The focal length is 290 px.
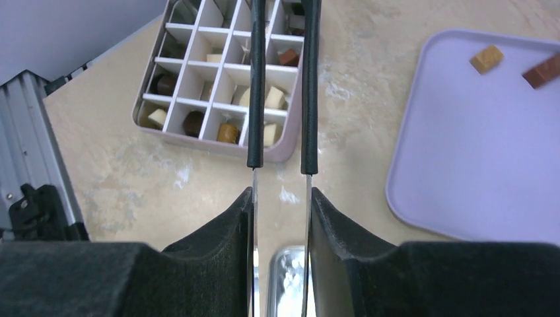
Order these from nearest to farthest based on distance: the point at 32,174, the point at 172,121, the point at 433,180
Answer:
the point at 433,180 < the point at 172,121 < the point at 32,174

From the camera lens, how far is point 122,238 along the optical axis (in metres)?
0.35

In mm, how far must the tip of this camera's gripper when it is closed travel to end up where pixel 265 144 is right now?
166

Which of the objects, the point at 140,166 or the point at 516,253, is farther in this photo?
the point at 140,166

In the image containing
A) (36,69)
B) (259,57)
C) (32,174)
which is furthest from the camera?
(36,69)

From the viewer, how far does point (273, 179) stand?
1.090ft

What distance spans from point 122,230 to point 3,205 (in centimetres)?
19.0

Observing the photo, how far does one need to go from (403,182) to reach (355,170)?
51 millimetres

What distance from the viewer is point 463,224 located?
281mm

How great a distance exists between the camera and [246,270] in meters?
0.10

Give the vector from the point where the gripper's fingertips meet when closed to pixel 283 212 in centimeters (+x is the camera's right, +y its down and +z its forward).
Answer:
(0.0, 4.0, 17.2)

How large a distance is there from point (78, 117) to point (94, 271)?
0.47 metres

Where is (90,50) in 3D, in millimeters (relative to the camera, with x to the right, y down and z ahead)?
(-308, -178, 448)

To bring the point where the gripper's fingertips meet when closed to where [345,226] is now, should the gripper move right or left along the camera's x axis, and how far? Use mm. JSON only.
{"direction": "right", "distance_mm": 21}

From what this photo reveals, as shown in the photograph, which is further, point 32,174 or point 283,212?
point 32,174

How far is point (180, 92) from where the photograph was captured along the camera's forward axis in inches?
12.83

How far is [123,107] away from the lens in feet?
1.30

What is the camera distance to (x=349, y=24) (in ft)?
1.16

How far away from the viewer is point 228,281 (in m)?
0.07

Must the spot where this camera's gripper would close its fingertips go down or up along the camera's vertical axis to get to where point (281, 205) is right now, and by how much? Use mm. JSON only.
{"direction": "down", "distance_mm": 32}

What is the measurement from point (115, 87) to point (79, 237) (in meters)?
0.21

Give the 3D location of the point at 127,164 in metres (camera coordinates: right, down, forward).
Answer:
(-0.208, 0.001, 0.376)

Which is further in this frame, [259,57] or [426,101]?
[426,101]

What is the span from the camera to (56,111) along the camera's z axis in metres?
0.42

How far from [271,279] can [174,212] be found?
14.1 cm

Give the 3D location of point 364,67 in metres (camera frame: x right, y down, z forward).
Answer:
(0.093, -0.114, 0.338)

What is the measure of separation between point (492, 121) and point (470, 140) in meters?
0.03
